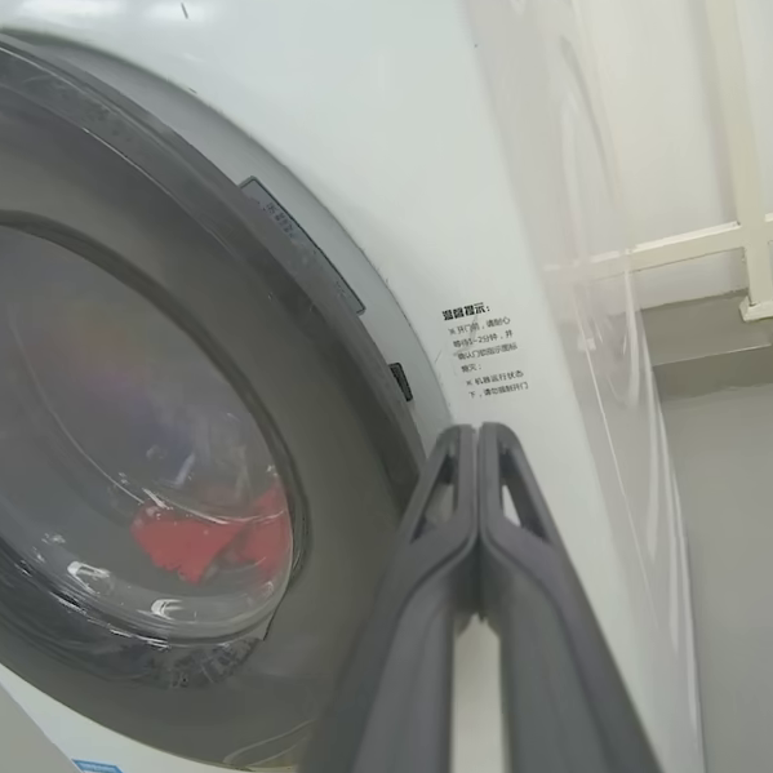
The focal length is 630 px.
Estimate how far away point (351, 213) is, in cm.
27.9
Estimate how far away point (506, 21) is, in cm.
26.9
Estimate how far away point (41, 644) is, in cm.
47.8
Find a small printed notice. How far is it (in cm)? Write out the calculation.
Pixel: (483, 338)
Endpoints: (473, 303), (497, 395)
Size in pixels = √((497 - 473)² + (395 - 303)²) = 95 px
Physical size ≈ 4.6 cm
Depth = focal length × physical size / size in pixels = 630 × 4.6 / 95 = 30.5 cm
